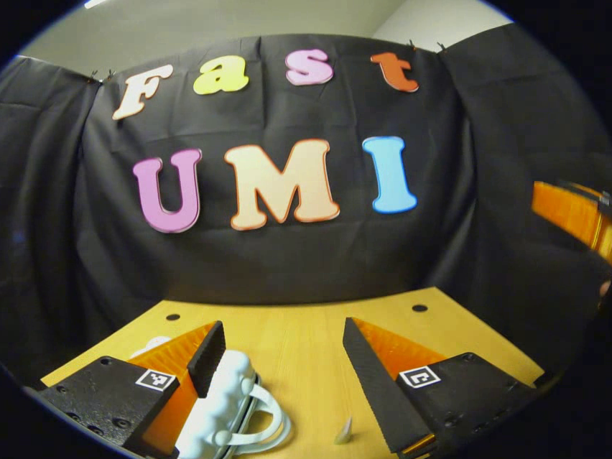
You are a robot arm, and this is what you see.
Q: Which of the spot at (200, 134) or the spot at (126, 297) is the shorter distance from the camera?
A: spot at (200, 134)
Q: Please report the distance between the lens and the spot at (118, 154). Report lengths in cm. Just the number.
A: 62.6
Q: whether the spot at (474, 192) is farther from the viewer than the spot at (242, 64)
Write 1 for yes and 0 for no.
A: 1
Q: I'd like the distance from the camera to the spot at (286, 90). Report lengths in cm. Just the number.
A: 59.6
